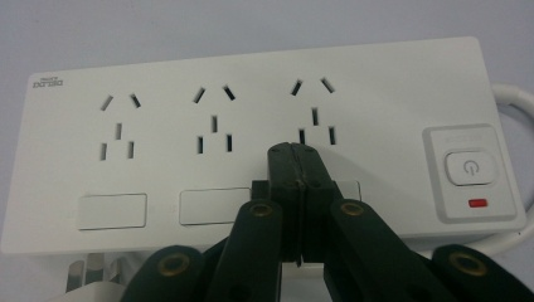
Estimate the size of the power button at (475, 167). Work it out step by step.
True size ≈ 1.9 cm
Opposite edges: (446, 169), (495, 166)
Apparent size = √((495 − 446)² + (169 − 166)²) = 49 px
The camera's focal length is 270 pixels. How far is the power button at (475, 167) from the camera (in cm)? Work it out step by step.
Depth = focal length × true size ÷ apparent size = 270 × 1.9 ÷ 49 = 10.5 cm
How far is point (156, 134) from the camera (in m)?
0.122
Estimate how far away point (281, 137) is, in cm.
11.7
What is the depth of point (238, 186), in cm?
11.4
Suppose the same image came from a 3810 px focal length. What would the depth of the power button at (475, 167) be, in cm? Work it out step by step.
Depth = focal length × true size ÷ apparent size = 3810 × 1.9 ÷ 49 = 147.7 cm
